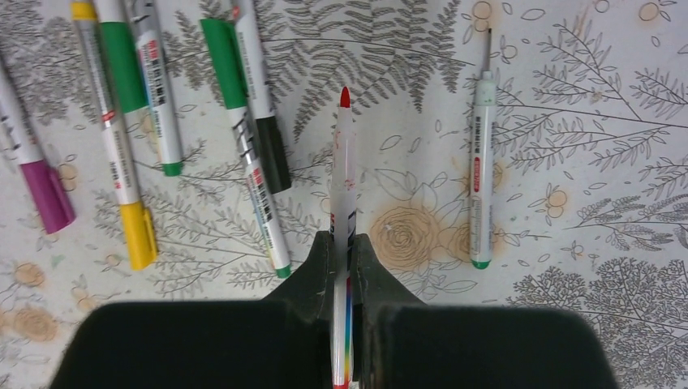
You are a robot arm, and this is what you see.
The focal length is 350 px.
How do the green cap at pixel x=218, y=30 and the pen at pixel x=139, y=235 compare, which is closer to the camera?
the green cap

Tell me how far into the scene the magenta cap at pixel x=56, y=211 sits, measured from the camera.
19.7 cm

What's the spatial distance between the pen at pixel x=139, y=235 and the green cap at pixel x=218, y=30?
12.3 cm

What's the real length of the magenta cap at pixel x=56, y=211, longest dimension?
3.9 cm

